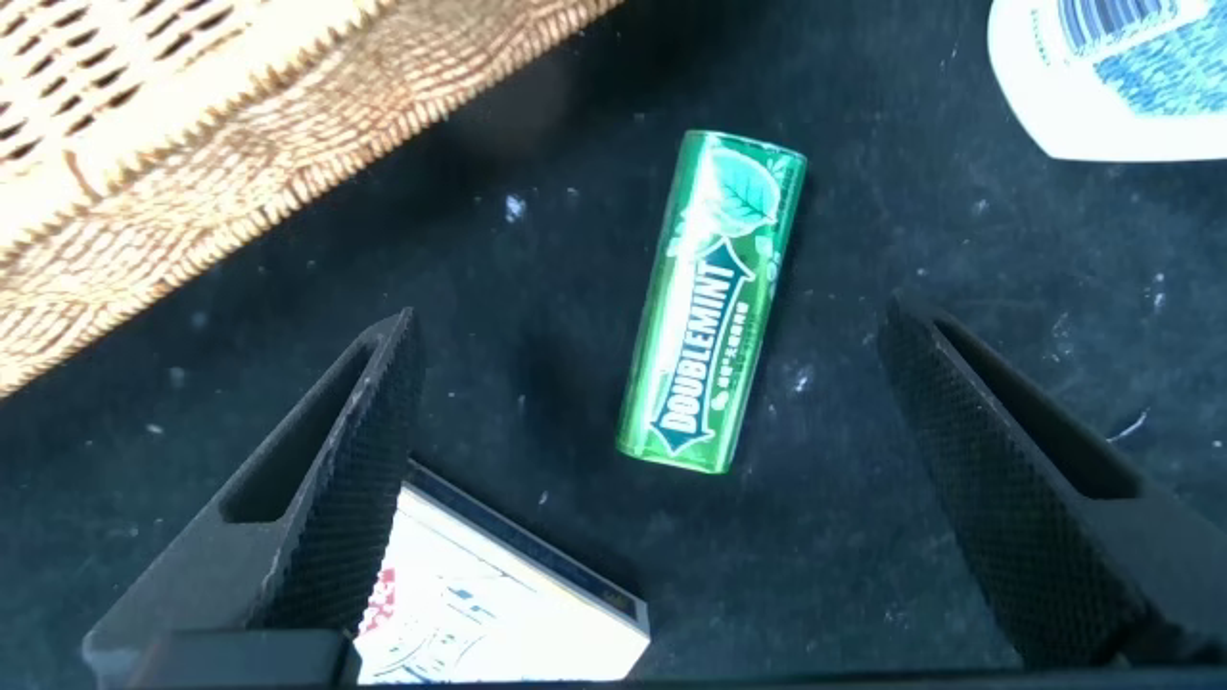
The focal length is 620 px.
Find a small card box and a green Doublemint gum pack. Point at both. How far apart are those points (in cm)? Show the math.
Small card box: pixel (503, 598), depth ≈ 15.8 cm
Green Doublemint gum pack: pixel (714, 299), depth ≈ 14.8 cm
Difference across the image ≈ 9.2 cm
Depth difference = 15.8 - 14.8 = 1.0 cm
Straight-line distance = sqrt(difference across the image^2 + depth difference^2) = sqrt(9.2^2 + 1.0^2) = 9.3 cm
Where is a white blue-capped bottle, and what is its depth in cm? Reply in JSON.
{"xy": [1124, 77], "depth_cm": 12.8}
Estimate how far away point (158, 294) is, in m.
0.163
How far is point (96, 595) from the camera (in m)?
0.174
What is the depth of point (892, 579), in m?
0.174
